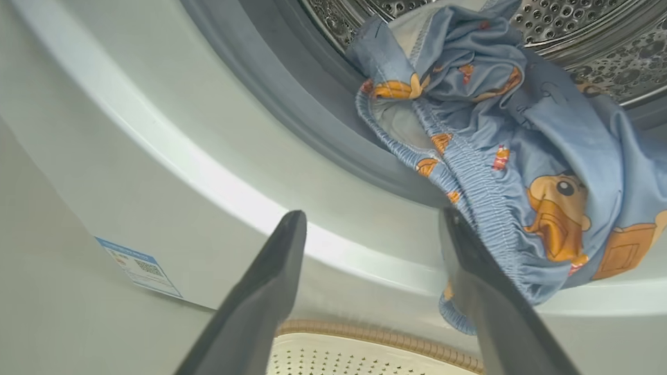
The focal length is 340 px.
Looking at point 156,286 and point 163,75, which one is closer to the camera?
point 163,75

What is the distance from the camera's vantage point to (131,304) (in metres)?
0.427

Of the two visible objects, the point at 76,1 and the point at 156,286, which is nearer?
the point at 76,1

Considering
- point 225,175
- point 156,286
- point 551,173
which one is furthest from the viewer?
point 156,286

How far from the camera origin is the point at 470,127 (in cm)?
17.3

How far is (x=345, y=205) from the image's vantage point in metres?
0.241

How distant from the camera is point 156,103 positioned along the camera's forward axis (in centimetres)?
20.6

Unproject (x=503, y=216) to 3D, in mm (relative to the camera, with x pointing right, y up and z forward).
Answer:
(83, -15, 161)

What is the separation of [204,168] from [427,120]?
14.5 centimetres

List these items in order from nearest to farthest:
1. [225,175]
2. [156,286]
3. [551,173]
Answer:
[551,173] → [225,175] → [156,286]

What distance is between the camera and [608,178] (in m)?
0.141

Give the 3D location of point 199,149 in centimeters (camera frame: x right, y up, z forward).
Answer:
(-8.5, 2.5, 22.5)

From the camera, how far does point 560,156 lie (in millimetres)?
154

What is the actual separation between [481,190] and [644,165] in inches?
2.84

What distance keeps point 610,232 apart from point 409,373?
0.795 ft

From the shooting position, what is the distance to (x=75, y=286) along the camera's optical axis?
0.432 m

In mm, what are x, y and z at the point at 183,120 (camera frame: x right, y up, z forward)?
(-90, 41, 212)

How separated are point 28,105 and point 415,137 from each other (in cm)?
25.0

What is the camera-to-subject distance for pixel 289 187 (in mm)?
240

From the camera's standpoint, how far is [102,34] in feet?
0.576

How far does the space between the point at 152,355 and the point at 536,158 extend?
428mm

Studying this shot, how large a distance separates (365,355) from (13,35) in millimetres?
341

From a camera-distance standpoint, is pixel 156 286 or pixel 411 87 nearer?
pixel 411 87
